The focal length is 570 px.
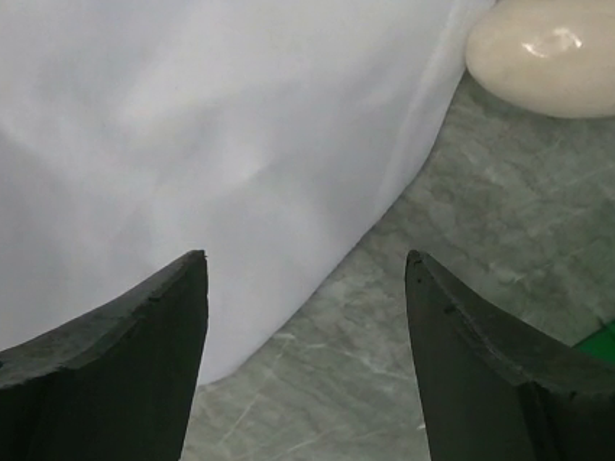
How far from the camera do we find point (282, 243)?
0.783ft

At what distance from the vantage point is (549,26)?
0.556 ft

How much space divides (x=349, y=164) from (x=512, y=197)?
7.2 cm

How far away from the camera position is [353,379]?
10.50 inches

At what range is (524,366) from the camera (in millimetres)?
74

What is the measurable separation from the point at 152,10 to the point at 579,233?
0.198 meters

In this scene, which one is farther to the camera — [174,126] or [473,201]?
[473,201]

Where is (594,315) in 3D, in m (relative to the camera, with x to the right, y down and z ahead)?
(0.134, 0.040, 0.263)

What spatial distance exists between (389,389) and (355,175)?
0.107 meters

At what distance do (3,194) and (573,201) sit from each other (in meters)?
0.233

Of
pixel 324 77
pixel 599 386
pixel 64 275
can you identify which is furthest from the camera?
pixel 64 275

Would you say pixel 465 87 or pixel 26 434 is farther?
pixel 465 87

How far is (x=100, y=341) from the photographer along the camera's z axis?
8.9cm

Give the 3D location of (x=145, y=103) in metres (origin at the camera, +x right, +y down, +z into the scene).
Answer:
(-0.061, -0.048, 0.214)

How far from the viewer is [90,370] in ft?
0.259

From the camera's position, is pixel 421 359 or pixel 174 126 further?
pixel 174 126

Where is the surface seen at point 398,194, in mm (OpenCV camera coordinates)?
(38, -15, 234)

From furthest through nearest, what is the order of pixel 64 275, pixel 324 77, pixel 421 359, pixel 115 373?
pixel 64 275, pixel 324 77, pixel 421 359, pixel 115 373

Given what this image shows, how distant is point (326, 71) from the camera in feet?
0.700

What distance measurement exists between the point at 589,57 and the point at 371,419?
188mm

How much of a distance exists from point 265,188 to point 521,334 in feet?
0.501

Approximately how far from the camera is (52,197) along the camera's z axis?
8.85 inches

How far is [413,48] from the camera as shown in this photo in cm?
20.8
